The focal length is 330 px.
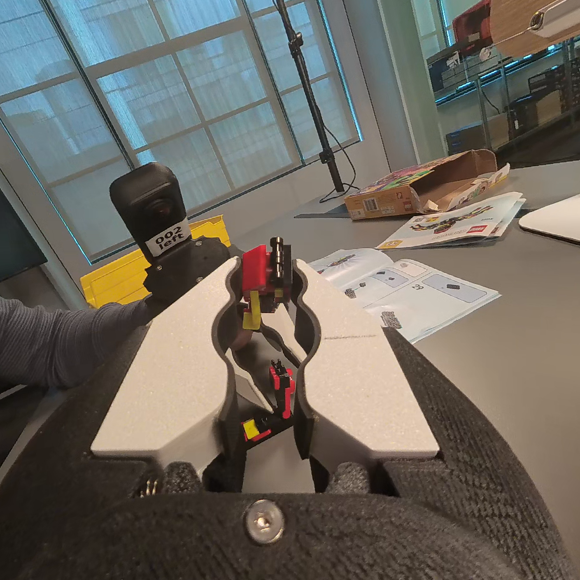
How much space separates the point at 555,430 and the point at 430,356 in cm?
7.9

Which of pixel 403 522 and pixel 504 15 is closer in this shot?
pixel 403 522

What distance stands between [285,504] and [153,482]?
2.6 cm

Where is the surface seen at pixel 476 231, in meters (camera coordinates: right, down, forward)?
(0.187, -0.059, 0.351)

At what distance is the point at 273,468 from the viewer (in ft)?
0.626

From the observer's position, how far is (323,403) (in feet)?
0.242

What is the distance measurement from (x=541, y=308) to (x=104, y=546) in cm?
26.9

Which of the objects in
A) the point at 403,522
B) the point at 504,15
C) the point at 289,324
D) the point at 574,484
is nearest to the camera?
the point at 403,522

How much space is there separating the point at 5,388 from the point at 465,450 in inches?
22.95

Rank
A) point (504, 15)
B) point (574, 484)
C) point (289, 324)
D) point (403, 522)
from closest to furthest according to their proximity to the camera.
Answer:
point (403, 522) → point (574, 484) → point (289, 324) → point (504, 15)

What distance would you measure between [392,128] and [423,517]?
3911 mm

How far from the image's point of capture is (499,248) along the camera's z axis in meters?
0.328

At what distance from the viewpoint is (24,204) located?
2.517m

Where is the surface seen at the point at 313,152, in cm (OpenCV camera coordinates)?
(22.2, -142.4, 344.6)

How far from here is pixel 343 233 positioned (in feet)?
1.923

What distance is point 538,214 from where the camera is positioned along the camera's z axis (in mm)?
350

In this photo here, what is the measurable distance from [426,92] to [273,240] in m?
3.903

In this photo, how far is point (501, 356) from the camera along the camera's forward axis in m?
0.207

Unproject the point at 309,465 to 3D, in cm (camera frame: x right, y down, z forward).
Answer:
(1.0, 9.7, 18.5)

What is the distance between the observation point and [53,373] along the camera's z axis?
39.1 centimetres

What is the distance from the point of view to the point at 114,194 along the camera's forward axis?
0.207 metres

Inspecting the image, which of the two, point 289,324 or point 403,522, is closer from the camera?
point 403,522
